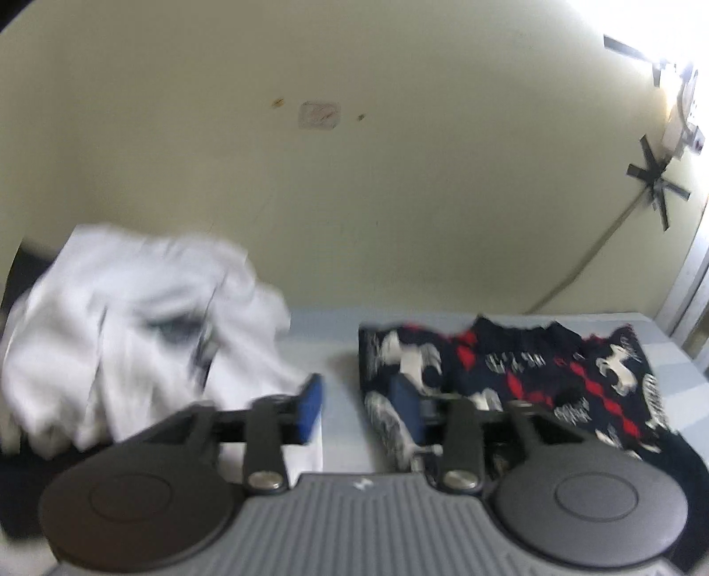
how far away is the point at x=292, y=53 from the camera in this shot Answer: 0.235m.
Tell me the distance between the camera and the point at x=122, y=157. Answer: 0.252m.
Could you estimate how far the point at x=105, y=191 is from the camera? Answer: 0.266m.
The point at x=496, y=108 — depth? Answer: 0.292m.
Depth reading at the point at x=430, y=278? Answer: 0.407m.
